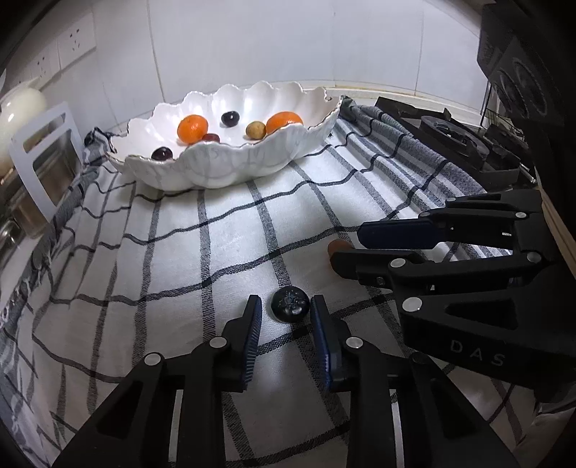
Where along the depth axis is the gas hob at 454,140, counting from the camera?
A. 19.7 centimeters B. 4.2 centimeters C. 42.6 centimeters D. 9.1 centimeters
A
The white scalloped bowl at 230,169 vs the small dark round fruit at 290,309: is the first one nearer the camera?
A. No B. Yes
A
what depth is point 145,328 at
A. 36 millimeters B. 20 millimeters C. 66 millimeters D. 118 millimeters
D
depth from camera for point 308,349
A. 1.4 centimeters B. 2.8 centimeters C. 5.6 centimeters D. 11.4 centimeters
D
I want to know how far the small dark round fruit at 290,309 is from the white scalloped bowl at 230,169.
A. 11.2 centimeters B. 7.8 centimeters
A
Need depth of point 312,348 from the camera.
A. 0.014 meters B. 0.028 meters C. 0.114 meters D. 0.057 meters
C
